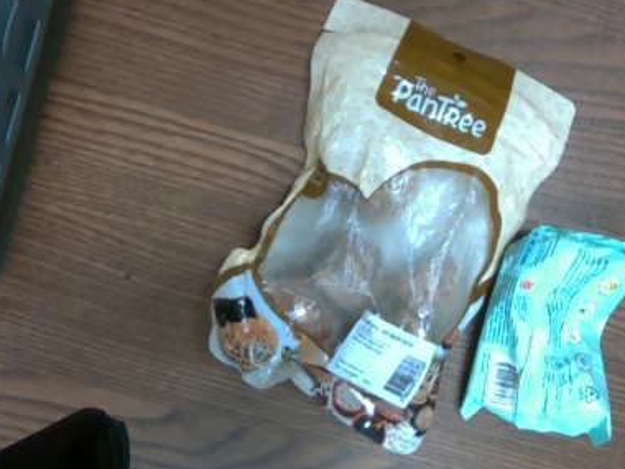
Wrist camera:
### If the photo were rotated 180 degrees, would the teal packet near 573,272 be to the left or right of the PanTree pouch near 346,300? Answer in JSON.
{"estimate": "left"}

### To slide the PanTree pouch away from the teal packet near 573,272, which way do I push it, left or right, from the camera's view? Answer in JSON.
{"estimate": "left"}

